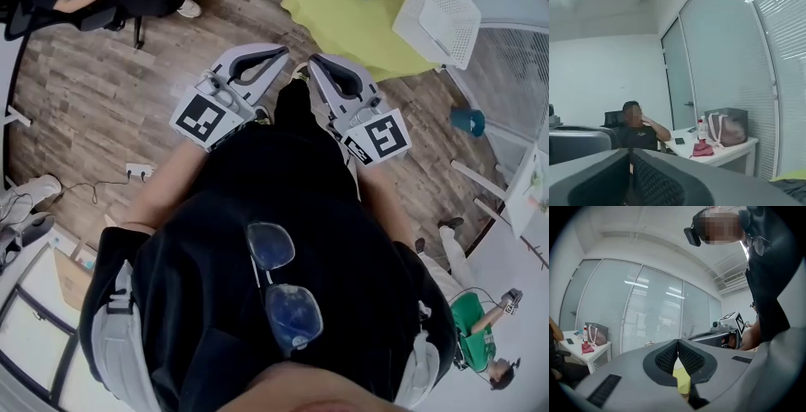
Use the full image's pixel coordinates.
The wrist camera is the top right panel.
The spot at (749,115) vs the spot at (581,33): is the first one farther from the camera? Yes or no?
No.

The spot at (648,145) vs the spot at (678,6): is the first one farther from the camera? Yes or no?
No.

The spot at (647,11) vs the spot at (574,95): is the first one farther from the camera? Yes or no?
Yes.

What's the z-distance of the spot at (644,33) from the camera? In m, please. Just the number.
2.37

